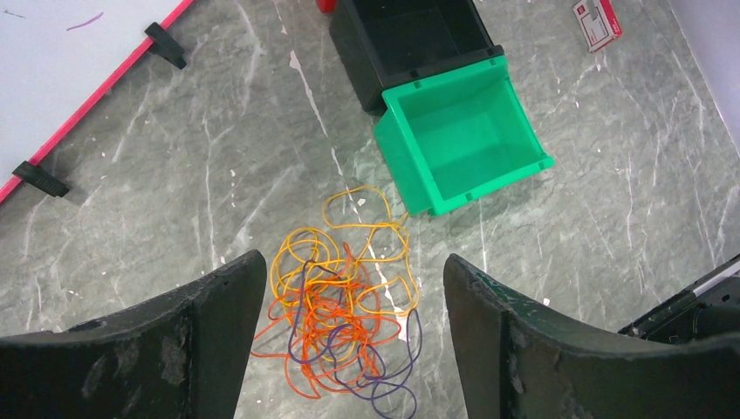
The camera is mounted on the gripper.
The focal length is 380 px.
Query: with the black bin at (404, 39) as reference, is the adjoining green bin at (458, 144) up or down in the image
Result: down
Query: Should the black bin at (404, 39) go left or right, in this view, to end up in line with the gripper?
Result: left
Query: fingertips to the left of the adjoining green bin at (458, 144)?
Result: yep
